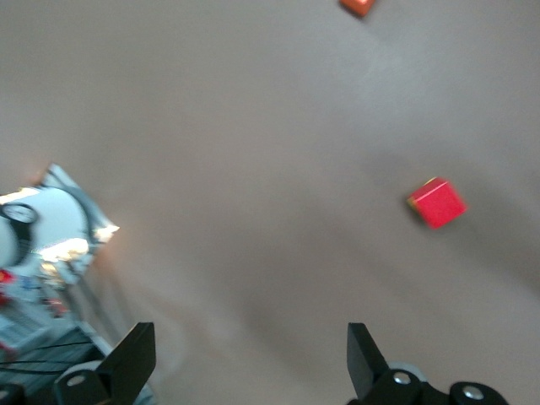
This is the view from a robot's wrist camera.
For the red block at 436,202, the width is 6.3 cm.
